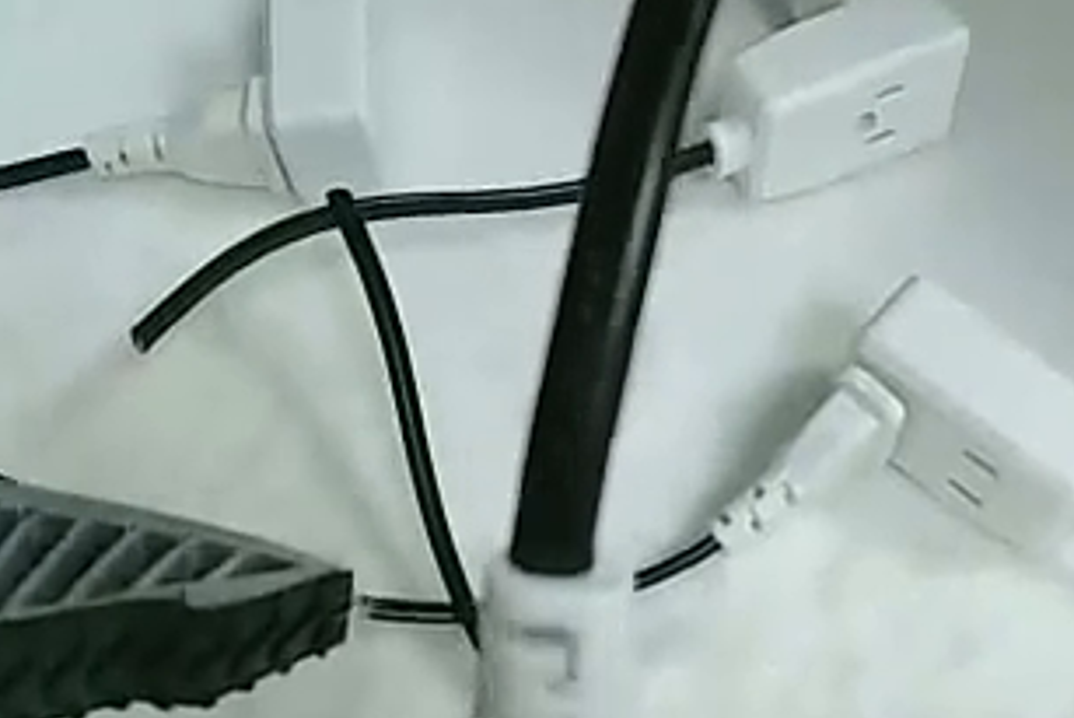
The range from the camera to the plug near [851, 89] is 32.4 cm.
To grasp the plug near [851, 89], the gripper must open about 3.3 cm.
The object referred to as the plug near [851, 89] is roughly 5.5 cm long.
